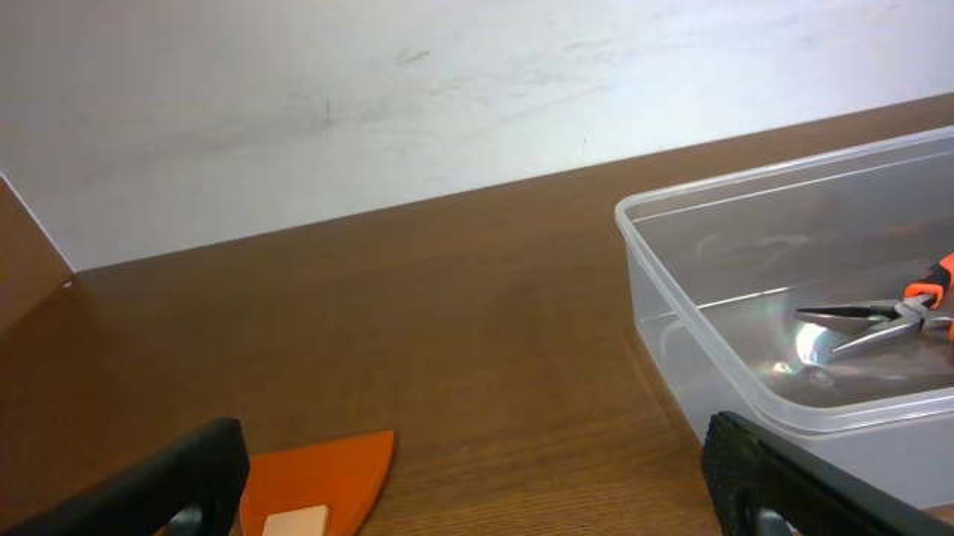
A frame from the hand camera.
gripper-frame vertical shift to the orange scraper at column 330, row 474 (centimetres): down: 16
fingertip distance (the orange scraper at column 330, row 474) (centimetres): 23
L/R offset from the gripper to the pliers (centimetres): right: 26
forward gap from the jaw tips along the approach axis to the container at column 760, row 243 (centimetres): 23
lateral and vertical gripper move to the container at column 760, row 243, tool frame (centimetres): right: 19, down: 6
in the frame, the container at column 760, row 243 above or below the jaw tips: above
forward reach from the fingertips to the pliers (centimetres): 19
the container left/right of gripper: right
